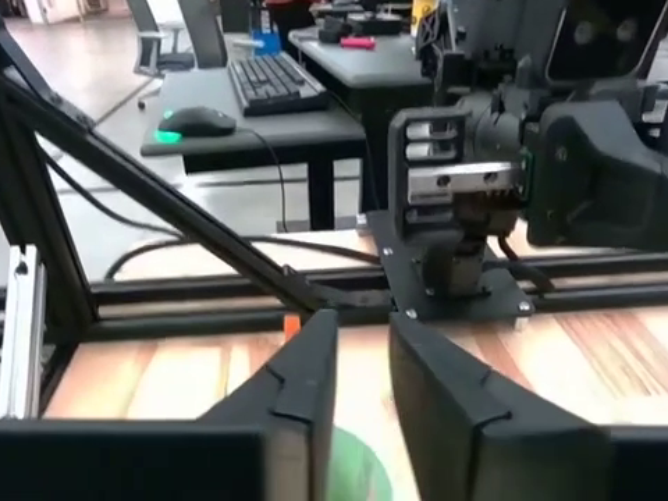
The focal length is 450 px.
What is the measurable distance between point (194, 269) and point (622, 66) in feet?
1.398

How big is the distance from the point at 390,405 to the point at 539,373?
133 mm

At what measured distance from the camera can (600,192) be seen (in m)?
0.170

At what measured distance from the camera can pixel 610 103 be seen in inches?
6.97

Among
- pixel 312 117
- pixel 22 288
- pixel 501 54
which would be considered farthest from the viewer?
pixel 312 117

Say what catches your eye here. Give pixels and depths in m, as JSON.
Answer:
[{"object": "green cup", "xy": [355, 466], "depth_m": 0.203}]

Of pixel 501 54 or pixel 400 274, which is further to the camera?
pixel 400 274

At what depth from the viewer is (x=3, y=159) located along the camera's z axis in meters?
0.319

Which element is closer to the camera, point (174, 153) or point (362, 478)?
point (362, 478)

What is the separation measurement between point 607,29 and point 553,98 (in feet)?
0.105

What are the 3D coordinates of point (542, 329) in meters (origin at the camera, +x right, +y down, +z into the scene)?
(0.196, 0.074, 0.430)

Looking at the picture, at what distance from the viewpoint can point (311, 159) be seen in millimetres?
729

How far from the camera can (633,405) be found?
1.163 ft

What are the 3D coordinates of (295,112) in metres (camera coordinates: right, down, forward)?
(-0.068, -0.245, 0.798)

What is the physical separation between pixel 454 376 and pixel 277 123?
2.391 ft

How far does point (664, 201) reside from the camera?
0.482ft

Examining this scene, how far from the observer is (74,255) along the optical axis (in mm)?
382

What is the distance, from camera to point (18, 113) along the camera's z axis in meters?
0.308
